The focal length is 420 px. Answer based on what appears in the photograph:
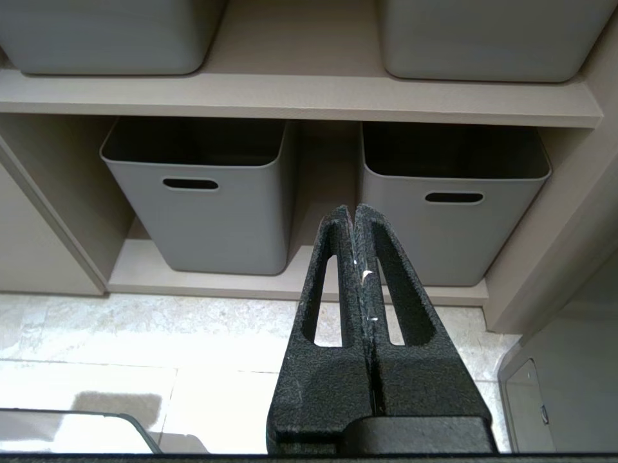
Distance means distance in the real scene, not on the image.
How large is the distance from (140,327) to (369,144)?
57.1 centimetres

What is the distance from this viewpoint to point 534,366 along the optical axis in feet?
1.985

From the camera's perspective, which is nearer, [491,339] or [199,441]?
[199,441]

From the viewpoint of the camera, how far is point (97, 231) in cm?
76.2

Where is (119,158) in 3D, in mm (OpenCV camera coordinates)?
(-280, -109, 625)

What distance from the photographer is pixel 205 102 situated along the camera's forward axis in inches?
19.18

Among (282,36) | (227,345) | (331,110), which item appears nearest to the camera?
(331,110)

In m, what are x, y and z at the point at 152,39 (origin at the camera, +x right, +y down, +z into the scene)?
(-0.175, -0.216, 0.473)

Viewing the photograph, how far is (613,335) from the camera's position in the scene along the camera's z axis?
43.2 centimetres

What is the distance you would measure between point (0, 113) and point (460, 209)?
61.8cm

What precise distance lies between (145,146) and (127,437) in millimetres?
441

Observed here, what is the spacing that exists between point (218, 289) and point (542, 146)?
60.2 centimetres

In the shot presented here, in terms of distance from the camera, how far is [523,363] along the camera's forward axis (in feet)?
2.099

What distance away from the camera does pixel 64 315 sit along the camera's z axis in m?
0.815

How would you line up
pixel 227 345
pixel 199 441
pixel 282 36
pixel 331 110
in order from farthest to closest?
1. pixel 227 345
2. pixel 199 441
3. pixel 282 36
4. pixel 331 110

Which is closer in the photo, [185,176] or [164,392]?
[185,176]

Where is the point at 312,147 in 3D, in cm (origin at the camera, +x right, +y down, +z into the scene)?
(0.8, -20.5, 102.1)

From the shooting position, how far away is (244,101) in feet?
1.601

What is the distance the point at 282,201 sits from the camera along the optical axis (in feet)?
2.223

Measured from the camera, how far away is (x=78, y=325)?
0.803 meters

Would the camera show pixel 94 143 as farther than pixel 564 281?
Yes

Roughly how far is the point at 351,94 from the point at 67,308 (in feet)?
2.265

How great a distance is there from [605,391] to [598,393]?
14 millimetres
